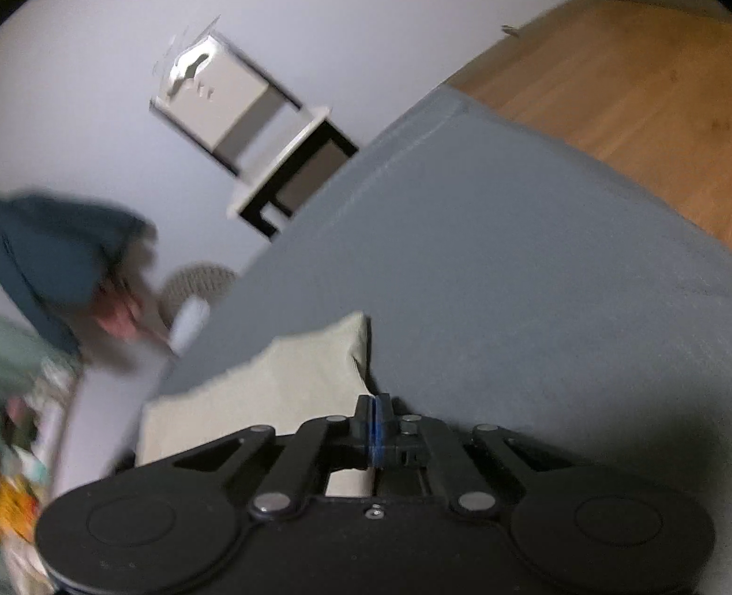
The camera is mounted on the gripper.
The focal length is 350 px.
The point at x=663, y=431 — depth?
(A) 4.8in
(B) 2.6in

B

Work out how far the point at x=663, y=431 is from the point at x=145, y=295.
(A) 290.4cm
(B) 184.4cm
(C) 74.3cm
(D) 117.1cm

B

